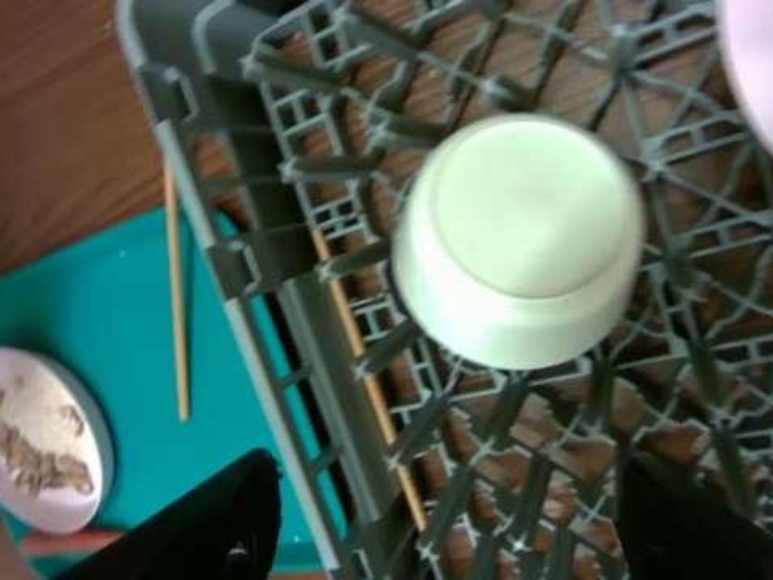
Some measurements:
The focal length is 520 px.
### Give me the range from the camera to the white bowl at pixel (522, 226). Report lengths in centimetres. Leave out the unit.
21.1

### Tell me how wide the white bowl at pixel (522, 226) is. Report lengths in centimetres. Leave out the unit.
9.7

